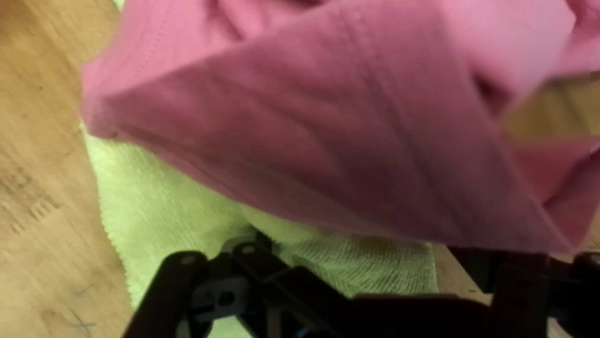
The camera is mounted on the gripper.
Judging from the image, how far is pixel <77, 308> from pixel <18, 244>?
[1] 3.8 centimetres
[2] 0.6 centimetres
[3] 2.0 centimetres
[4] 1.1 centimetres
1
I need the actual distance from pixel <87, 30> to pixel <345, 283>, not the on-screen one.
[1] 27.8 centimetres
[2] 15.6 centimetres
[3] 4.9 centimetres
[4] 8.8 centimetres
2
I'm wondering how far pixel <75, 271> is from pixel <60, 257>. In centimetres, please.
0.9 centimetres
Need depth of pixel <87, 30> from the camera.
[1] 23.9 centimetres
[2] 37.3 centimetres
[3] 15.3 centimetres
3
